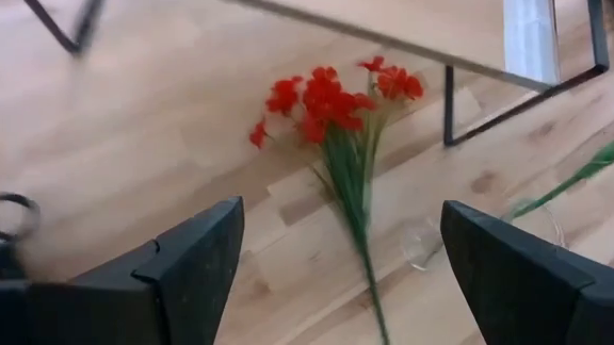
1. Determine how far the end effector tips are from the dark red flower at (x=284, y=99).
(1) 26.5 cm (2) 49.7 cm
(1)
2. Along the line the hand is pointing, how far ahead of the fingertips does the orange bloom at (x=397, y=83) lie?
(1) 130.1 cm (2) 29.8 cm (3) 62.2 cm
(2)
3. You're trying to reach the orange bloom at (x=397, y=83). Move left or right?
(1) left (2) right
(2)
